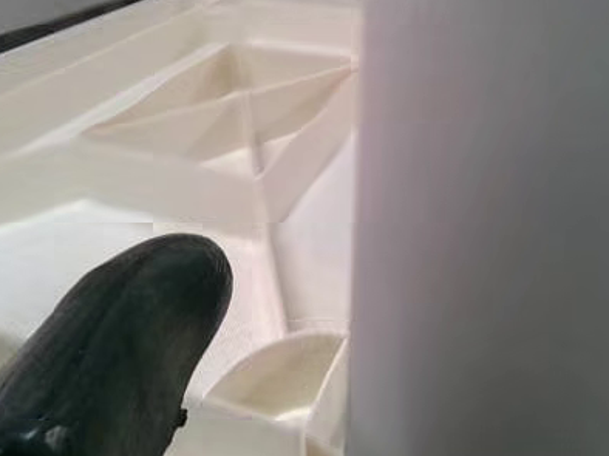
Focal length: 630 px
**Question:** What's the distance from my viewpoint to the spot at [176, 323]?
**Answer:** 84 millimetres.

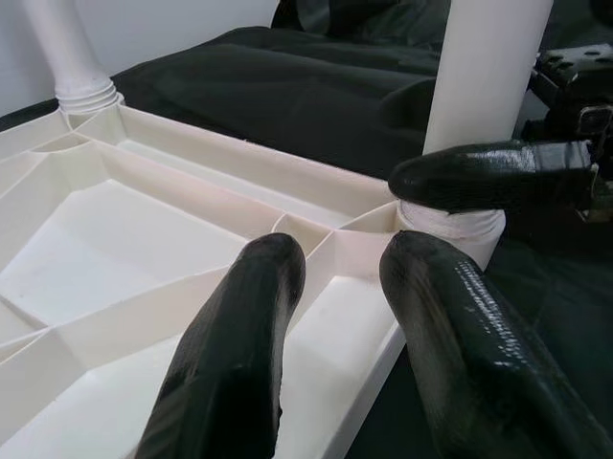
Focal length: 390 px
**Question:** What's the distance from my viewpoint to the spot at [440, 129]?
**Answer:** 182 millimetres.

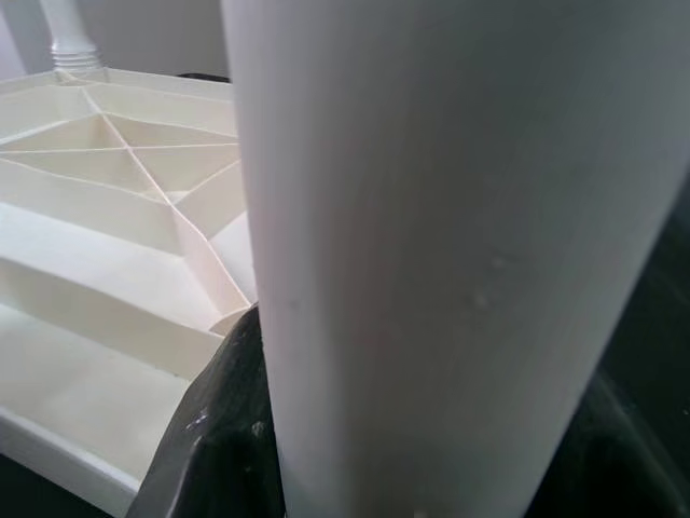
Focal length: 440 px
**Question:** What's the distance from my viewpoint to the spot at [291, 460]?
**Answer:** 61 millimetres.

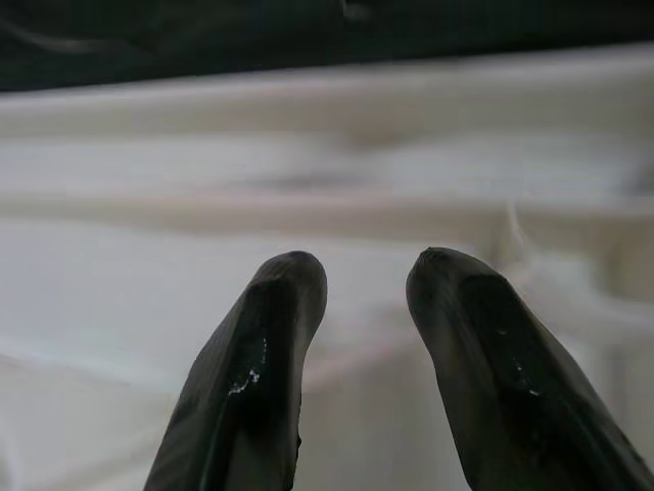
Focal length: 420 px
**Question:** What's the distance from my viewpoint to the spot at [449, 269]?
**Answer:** 80 millimetres.

